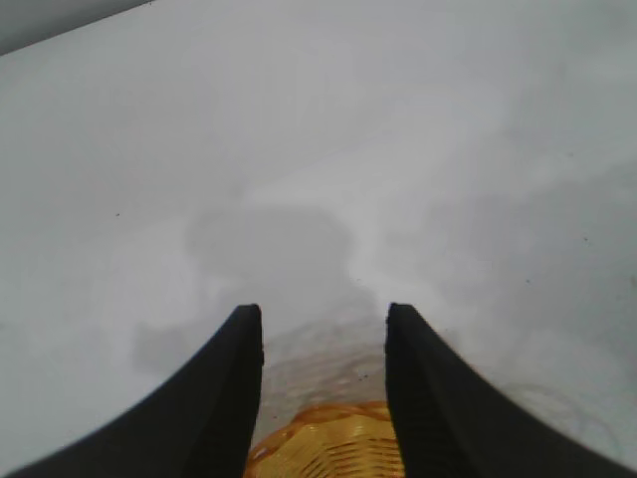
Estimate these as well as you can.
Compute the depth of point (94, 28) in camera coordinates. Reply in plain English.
Somewhere near 29.5 centimeters.
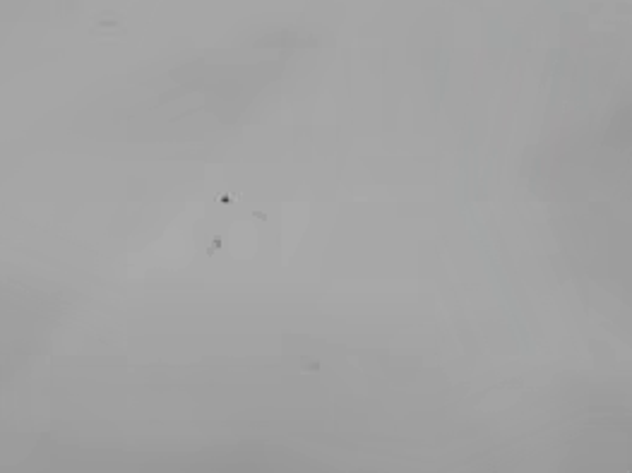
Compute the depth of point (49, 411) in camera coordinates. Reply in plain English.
Somewhere near 37.0 centimeters.
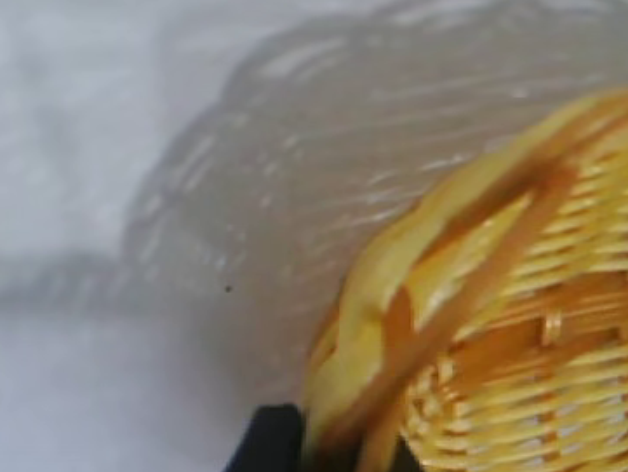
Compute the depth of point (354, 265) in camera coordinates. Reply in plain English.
Somewhere near 16.8 centimeters.
